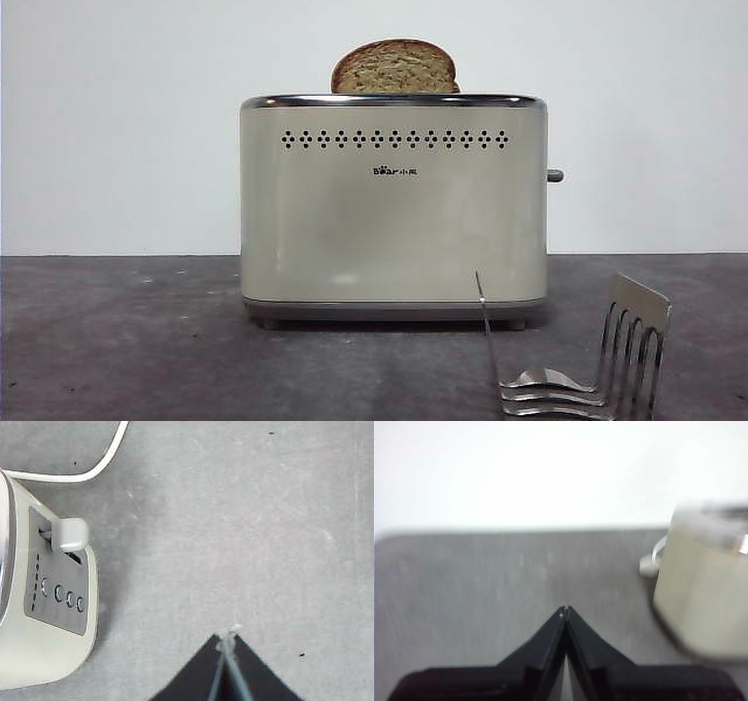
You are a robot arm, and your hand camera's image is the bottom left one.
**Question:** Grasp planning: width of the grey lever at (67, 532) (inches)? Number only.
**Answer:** 1.4

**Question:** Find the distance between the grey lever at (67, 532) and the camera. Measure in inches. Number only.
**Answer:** 14.0

